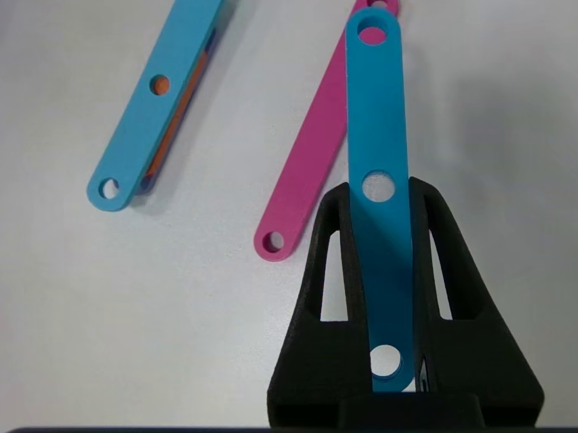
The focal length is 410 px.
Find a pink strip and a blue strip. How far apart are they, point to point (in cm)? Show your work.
Pink strip: at (323, 130), depth ~ 17.4 cm
Blue strip: at (376, 102), depth ~ 12.6 cm
Offset across the image ~ 1.9 cm
Depth offset = 17.4 - 12.6 = 4.8 cm
Total distance = sqrt(offset across the image**2 + depth offset**2) = sqrt(1.9**2 + 4.8**2) = 5.2 cm
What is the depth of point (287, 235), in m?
0.172
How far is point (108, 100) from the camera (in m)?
0.191
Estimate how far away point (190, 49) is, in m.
0.176
